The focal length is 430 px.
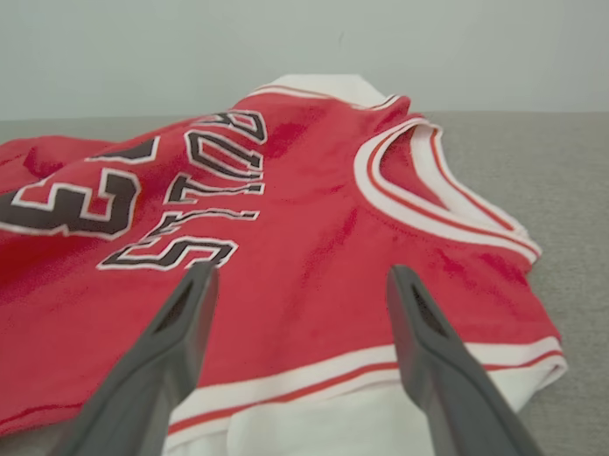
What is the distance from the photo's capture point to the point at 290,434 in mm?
154

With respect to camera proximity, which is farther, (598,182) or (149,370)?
(598,182)

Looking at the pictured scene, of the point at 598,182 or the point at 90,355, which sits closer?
the point at 90,355

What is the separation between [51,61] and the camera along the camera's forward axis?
665 millimetres

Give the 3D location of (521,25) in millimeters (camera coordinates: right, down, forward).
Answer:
(257, -241, 501)

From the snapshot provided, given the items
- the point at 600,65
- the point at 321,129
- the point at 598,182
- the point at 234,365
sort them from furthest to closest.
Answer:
1. the point at 600,65
2. the point at 321,129
3. the point at 598,182
4. the point at 234,365

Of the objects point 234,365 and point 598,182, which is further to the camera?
point 598,182

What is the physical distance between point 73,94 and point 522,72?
2.222 feet

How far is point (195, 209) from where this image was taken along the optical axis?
0.837 feet

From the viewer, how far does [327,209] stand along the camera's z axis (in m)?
0.24

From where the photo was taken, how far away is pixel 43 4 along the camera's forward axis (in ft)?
1.98

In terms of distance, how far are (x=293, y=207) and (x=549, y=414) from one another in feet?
0.52

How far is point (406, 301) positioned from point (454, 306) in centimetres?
10.1

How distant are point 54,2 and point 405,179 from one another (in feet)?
2.01

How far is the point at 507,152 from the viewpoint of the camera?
0.29m

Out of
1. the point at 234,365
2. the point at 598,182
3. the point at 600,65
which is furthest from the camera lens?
the point at 600,65

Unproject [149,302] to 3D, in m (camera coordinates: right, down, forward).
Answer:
(-0.074, 0.035, 0.204)

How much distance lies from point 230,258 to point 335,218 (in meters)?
0.06

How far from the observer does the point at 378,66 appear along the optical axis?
56.8 cm

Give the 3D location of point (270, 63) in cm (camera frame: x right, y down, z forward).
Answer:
(-4.8, -23.0, 59.4)

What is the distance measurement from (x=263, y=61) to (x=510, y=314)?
0.52 metres

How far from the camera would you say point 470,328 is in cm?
17.3

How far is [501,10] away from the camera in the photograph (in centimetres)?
49.4
